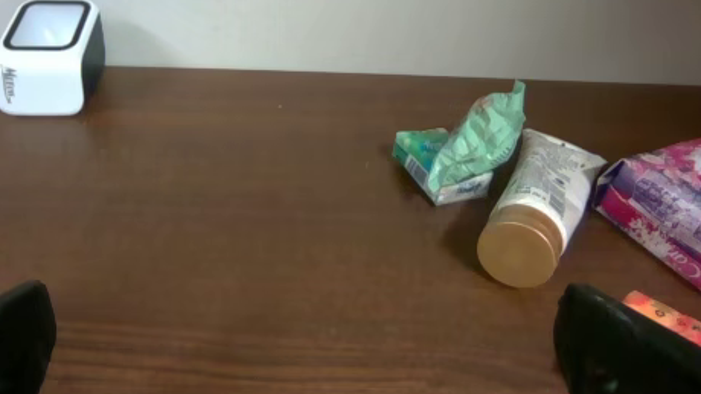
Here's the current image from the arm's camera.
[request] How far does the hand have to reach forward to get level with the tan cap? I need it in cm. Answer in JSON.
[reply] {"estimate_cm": 18.3}
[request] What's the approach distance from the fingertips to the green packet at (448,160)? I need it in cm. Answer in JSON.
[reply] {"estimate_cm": 26.2}
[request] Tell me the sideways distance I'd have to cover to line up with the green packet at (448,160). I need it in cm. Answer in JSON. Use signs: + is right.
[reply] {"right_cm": 11.3}
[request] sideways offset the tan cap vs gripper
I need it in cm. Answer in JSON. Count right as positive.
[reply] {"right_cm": 13.9}
